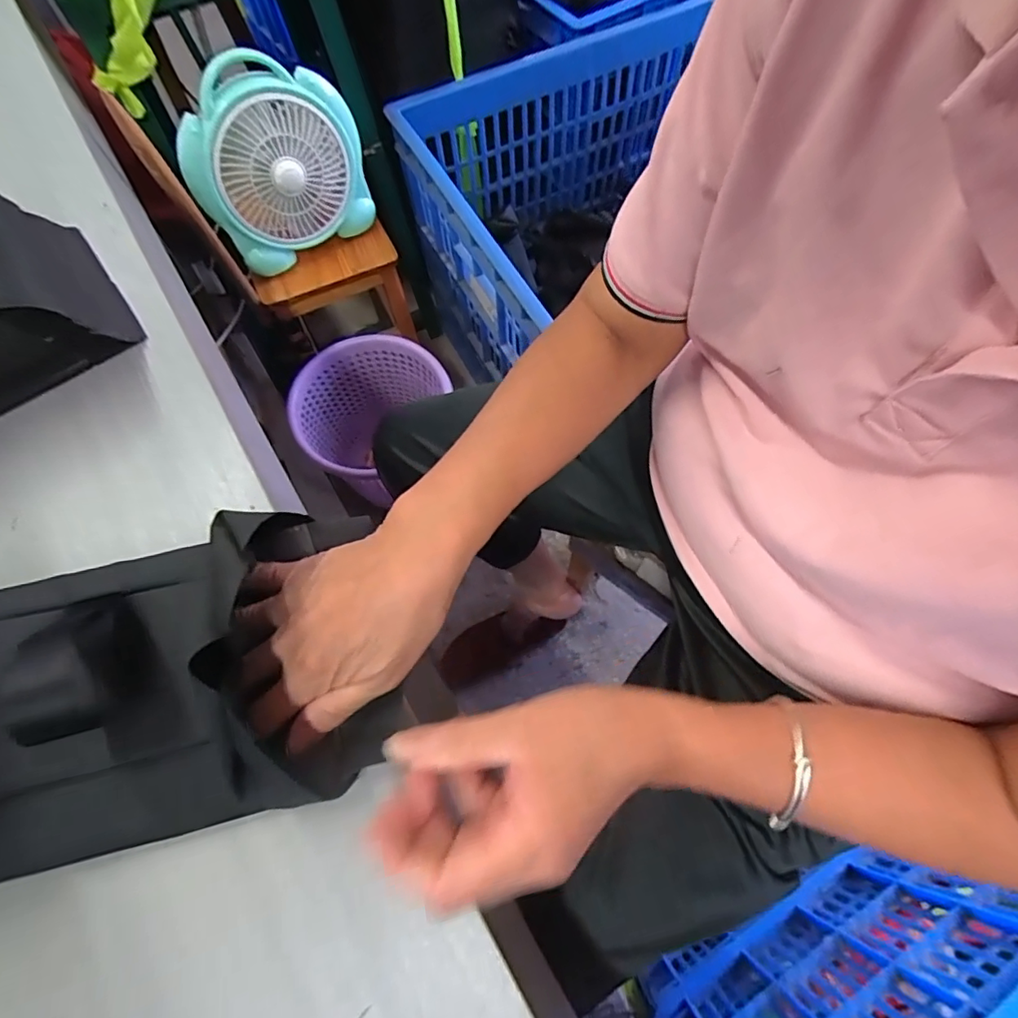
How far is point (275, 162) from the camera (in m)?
0.73
